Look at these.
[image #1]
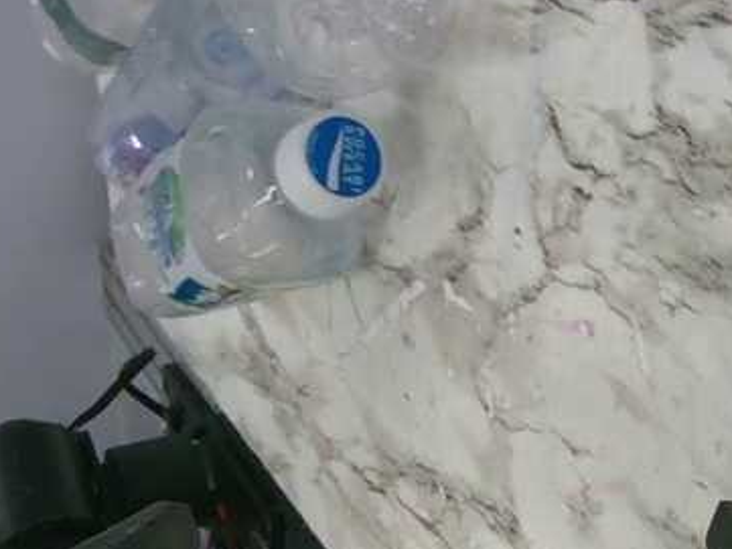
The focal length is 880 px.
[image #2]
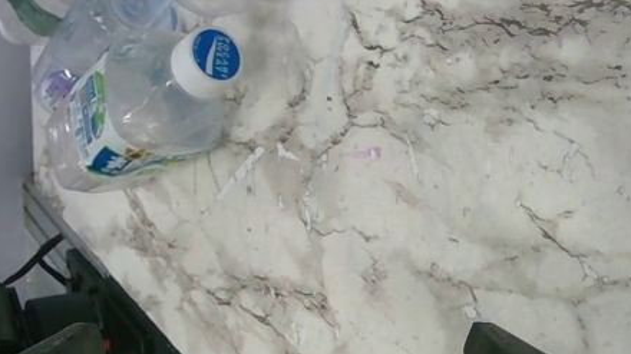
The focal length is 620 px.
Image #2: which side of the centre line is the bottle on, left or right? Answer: Left.
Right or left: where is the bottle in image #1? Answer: Left.
